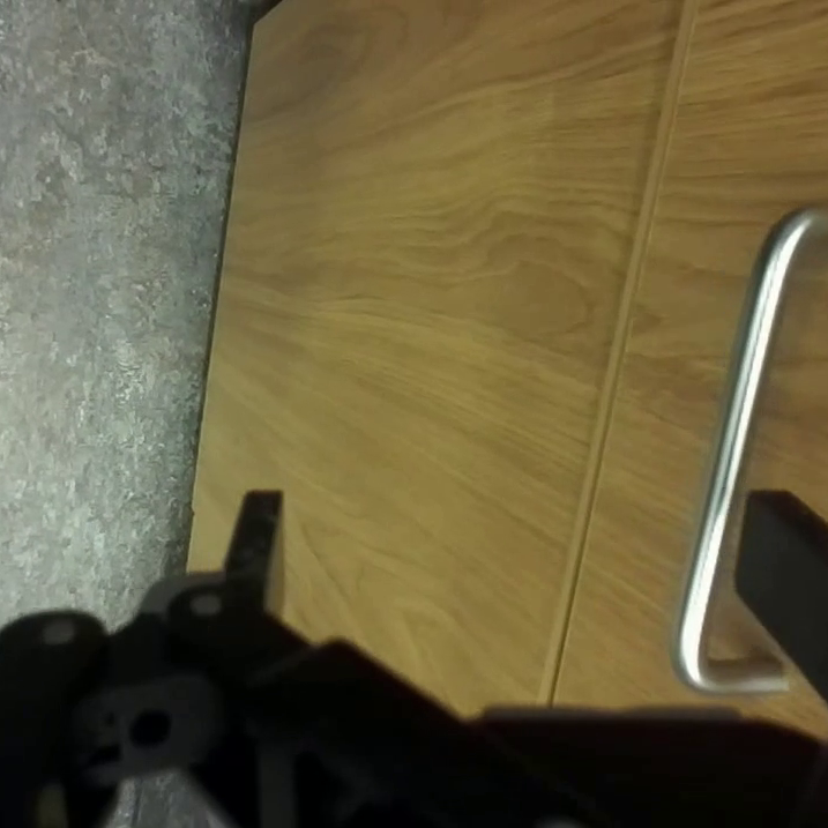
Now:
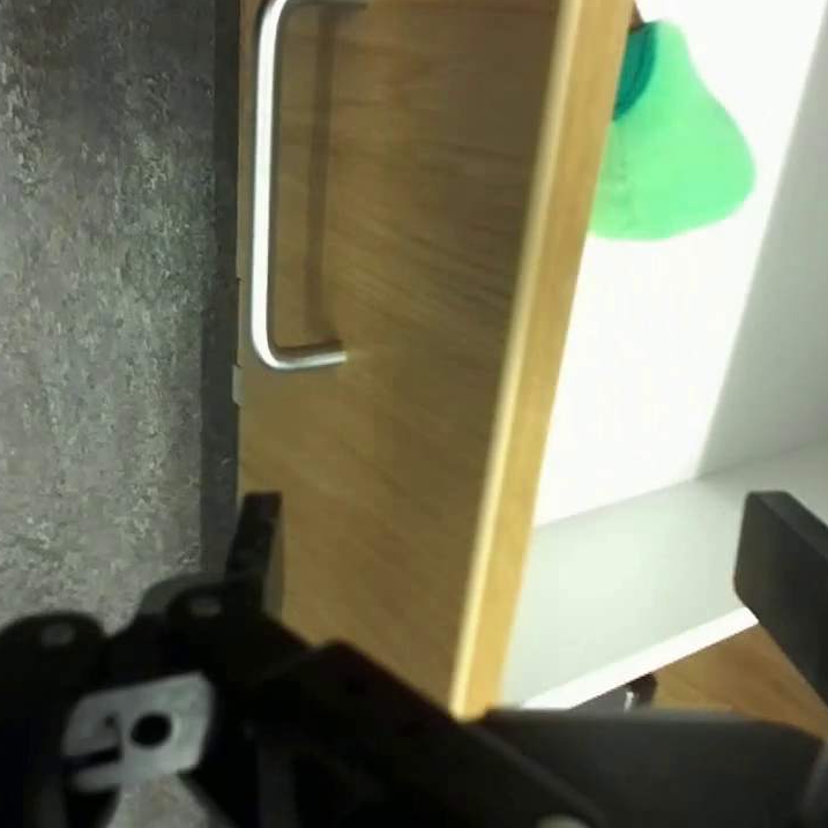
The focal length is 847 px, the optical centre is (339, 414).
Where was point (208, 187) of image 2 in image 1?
[197, 400]
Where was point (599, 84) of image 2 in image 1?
out of view
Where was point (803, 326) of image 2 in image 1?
hidden
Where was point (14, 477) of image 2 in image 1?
out of view
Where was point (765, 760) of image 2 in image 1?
on the gripper
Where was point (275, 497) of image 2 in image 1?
on the gripper
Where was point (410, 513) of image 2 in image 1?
out of view
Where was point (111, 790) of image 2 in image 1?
on the gripper
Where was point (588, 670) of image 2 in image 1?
out of view
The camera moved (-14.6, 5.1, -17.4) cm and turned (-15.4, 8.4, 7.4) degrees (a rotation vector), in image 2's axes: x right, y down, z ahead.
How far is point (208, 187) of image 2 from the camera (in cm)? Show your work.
Match in image 1: (197, 400)
Lens distortion: small
Corrected for the turn = (197, 400) rotated by (15.4, -8.4, -7.4) degrees = (40, 190)
Disparity in x = 40 − 208 = -168 px
Pixels from centre = 40 − 339 = -299 px
Depth = (focal length × move right − pixels from centre × move ahead) ÷ disparity = (847 × (-14.6) − (-299) × (-17.4)) ÷ (-168) = (-12366.2 − 5202.6) ÷ (-168) = -17568.8 ÷ (-168) = 104.6 cm
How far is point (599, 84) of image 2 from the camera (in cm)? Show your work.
Match in image 1: out of view, so can't triangulate
Depth ≈ 18.2 cm
